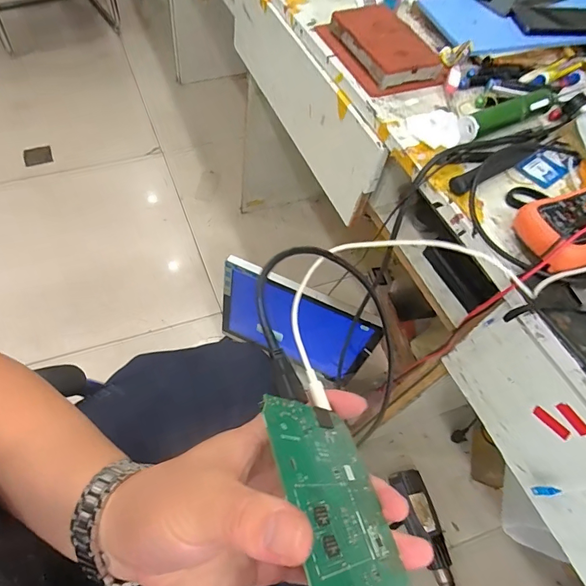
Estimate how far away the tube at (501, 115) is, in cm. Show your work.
Endpoints: (459, 131), (555, 94)
Actual span: about 13.8 cm
Apparent span = sqrt((555 - 459)^2 + (131 - 94)^2) = 103 px
Focal length: about 390 px
Depth = focal length * actual span / apparent span = 390 * 13.8 / 103 = 52.3 cm
